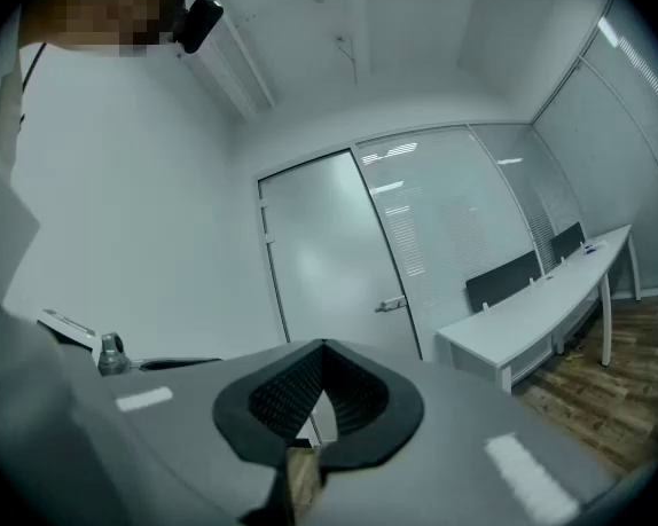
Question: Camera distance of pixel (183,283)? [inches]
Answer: 28.2

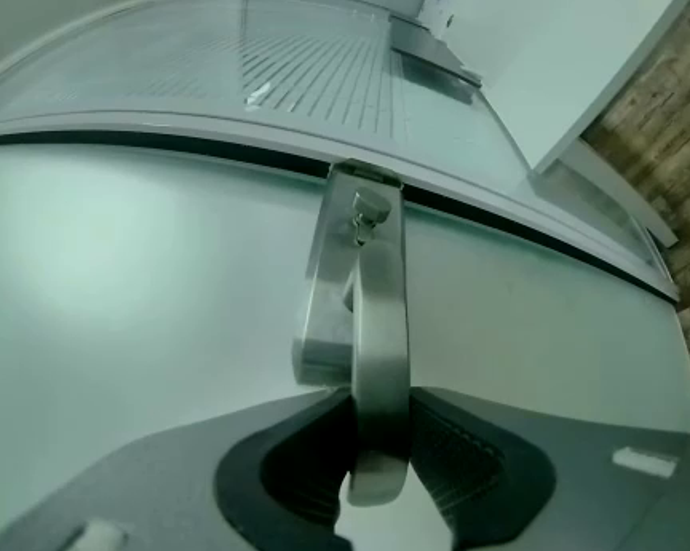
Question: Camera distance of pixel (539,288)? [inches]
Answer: 9.1

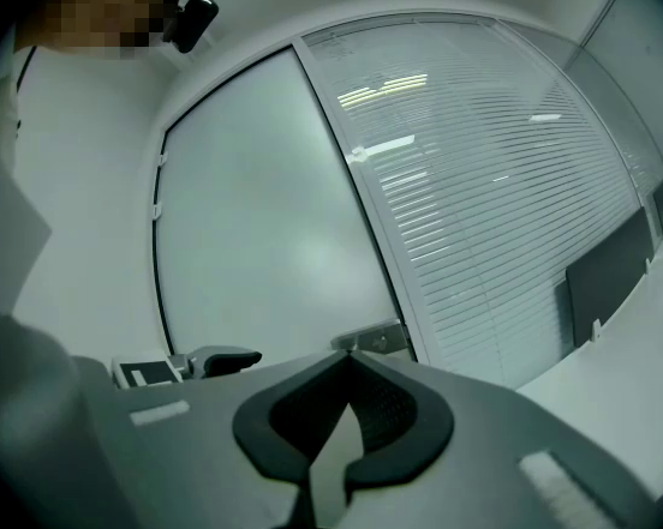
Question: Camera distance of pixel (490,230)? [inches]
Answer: 13.2

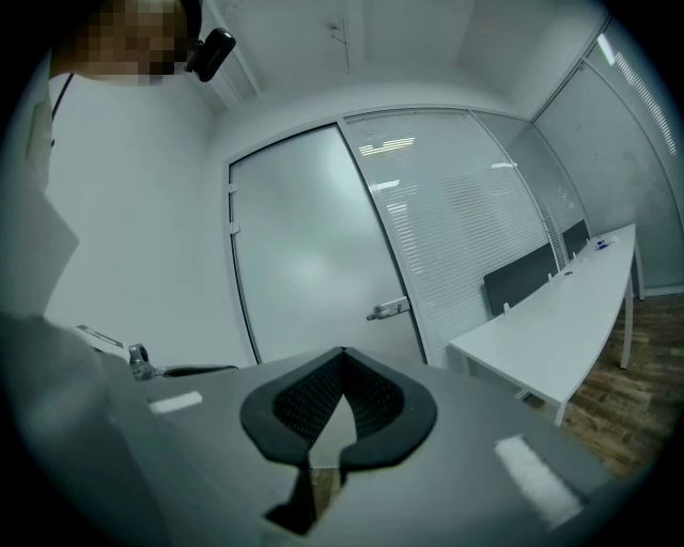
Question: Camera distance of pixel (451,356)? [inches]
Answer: 27.0

